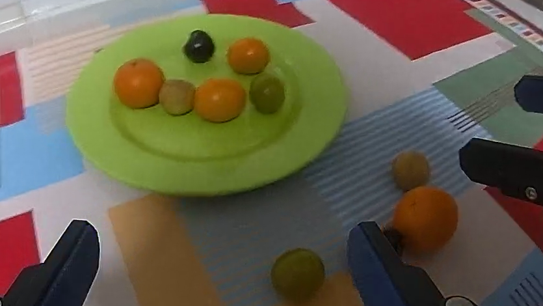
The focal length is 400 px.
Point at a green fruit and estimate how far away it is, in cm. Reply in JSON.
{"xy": [298, 271], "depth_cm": 18.6}
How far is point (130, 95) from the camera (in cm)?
29.5
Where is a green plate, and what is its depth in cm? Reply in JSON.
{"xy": [146, 148], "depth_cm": 27.5}
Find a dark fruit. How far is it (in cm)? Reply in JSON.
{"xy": [200, 48], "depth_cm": 34.2}
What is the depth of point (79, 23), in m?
0.385
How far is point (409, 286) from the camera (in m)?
0.078
